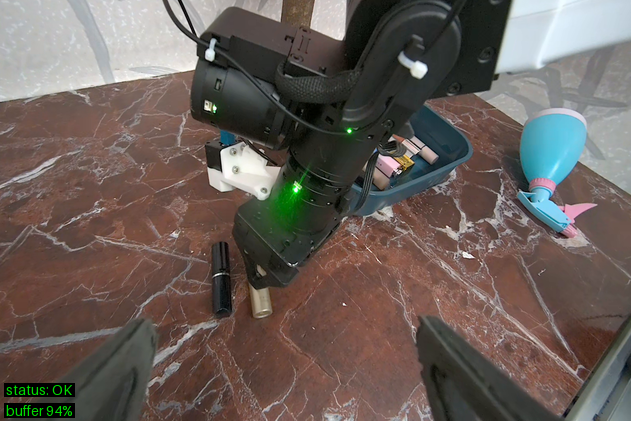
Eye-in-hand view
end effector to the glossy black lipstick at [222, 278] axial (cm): 15.3
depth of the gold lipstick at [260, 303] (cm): 28.5
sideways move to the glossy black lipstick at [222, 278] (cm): 6.6 to the left
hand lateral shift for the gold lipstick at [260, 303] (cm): 2.4 to the left
